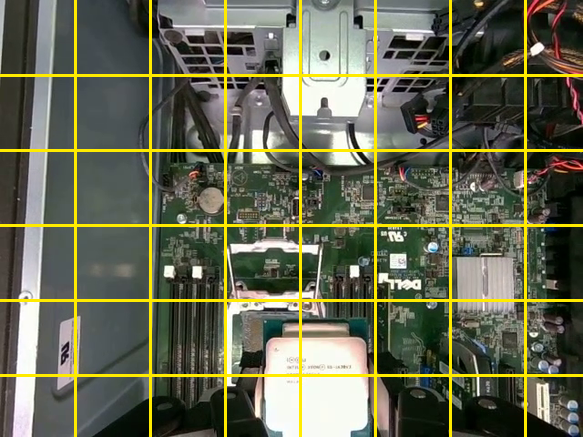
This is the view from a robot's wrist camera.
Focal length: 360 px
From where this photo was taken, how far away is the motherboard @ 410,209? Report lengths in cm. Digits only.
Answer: 27.5
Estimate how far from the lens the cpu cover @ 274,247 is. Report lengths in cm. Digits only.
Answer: 27.6
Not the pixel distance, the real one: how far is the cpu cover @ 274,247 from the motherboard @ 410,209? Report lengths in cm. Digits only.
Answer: 10.8
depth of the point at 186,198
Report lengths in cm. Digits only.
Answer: 28.1
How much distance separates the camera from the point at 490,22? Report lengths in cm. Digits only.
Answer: 20.5
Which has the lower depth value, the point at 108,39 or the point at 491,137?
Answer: point at 108,39
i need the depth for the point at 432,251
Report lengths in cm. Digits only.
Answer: 27.5
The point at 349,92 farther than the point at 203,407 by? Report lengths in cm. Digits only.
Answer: 10.1
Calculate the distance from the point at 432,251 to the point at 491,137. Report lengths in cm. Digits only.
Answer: 10.0
